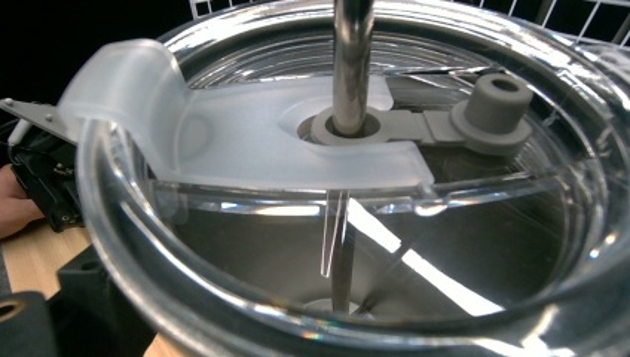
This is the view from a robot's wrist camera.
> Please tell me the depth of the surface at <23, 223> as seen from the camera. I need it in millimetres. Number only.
349
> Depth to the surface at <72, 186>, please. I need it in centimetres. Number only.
33.5
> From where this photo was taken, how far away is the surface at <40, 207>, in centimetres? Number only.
32.6
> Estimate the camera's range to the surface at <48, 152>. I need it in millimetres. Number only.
323
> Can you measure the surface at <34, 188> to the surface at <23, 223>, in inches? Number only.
2.4
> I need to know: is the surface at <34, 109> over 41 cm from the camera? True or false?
False.
